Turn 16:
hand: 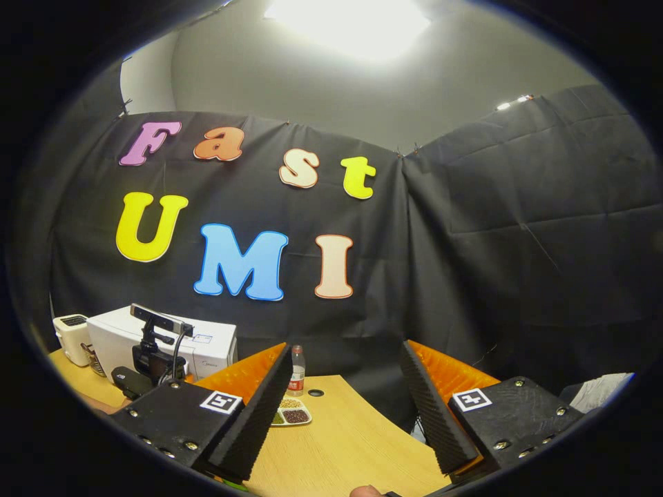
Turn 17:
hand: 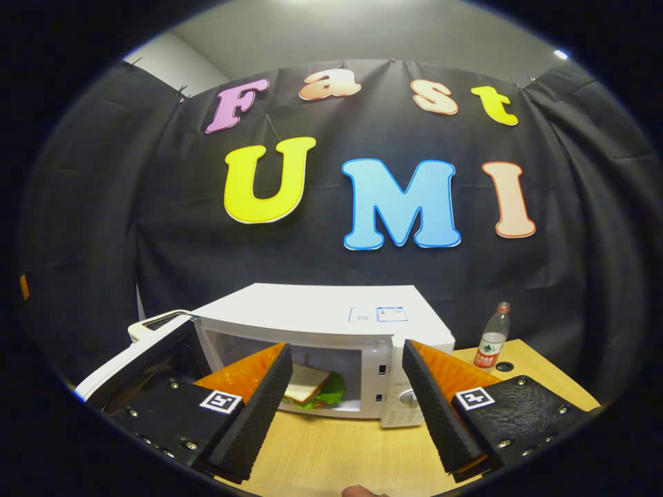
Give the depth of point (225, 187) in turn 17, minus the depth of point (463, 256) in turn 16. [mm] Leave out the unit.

-102

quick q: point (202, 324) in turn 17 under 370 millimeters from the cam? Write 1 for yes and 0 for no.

1

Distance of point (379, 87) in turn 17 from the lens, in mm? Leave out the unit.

585

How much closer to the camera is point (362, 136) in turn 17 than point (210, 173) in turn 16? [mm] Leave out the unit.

172

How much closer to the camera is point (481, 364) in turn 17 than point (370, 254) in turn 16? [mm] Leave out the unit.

582

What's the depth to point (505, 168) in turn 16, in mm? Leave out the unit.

613

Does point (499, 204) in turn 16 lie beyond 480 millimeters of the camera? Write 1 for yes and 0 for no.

1

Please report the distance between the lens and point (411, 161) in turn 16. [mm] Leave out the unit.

1066

